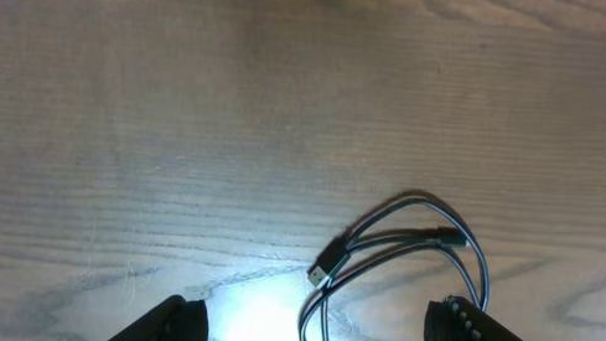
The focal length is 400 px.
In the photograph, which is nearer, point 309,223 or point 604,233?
point 309,223

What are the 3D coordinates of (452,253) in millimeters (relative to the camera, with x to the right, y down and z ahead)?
(115, 64, 303)

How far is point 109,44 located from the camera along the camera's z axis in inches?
10.03

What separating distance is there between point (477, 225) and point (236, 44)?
0.220 m

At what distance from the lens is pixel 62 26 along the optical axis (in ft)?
0.821

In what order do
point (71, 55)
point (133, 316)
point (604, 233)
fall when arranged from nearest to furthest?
point (71, 55)
point (133, 316)
point (604, 233)

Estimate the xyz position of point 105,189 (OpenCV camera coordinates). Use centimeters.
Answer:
(-12.7, 1.2, 26.4)

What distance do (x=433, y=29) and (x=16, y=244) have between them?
1.024 ft

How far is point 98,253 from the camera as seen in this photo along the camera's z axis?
0.267 m

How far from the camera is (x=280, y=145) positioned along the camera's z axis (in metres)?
0.276

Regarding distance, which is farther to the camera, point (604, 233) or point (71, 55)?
point (604, 233)

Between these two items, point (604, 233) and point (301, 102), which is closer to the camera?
point (301, 102)

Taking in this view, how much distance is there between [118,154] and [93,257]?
70mm

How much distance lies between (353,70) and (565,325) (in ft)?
0.908

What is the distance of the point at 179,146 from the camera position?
0.267 meters

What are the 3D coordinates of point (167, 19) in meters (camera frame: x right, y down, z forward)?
(-0.085, -0.095, 0.258)

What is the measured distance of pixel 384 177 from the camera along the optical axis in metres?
0.289

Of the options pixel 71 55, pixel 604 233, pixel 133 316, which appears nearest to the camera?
pixel 71 55

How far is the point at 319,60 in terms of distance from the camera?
0.274 metres

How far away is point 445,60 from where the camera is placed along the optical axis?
0.286m

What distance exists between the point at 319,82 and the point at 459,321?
0.213 m

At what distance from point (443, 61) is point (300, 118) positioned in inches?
4.37

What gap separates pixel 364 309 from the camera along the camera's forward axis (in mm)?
298
